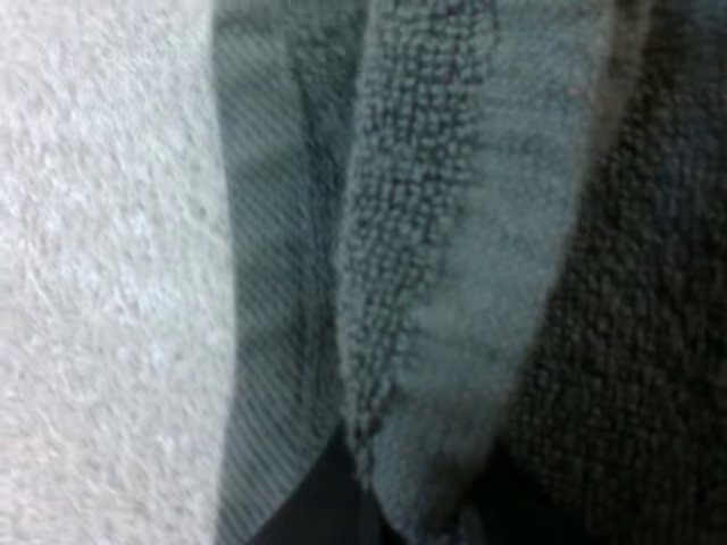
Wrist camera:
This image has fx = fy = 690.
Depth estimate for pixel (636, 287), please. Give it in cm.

Its depth is about 10.5 centimeters.

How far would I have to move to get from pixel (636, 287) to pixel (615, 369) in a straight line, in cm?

Around 1.3 centimeters.

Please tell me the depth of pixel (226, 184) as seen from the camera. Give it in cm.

Close to 14.8 centimeters.

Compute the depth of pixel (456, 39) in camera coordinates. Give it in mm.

Pixel (456, 39) sits about 100 millimeters away.

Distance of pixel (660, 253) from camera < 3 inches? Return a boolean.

False

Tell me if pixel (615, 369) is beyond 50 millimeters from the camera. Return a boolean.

True

